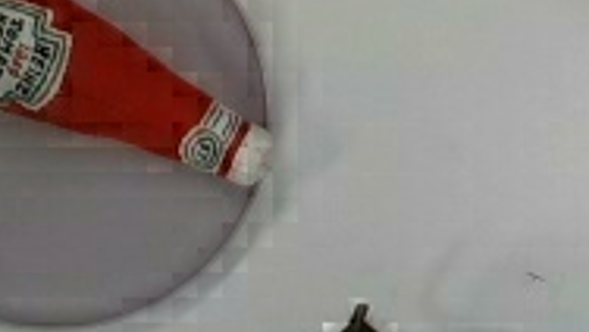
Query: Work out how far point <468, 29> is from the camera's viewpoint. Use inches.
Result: 22.5 inches
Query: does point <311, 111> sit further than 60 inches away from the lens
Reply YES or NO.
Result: NO
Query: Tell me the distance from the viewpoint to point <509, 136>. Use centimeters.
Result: 57.0 centimeters
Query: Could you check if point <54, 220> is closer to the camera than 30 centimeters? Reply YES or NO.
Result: NO
